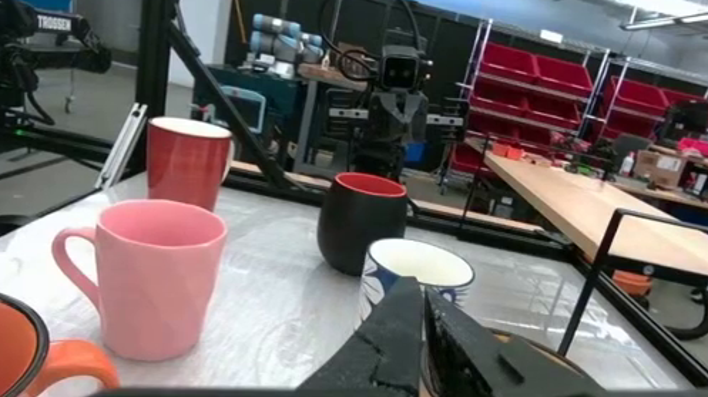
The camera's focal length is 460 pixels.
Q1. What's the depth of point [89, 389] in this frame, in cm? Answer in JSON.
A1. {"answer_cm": 30.1}

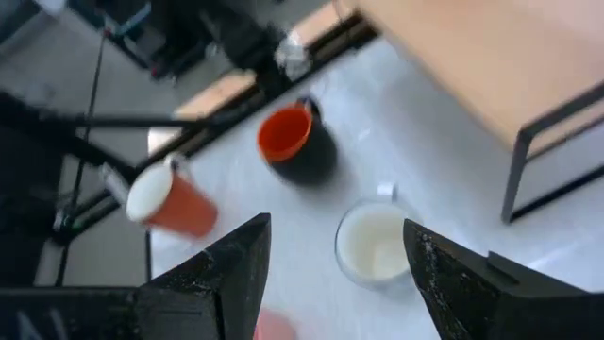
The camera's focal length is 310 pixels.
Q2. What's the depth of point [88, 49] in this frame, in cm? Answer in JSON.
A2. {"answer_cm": 408.8}

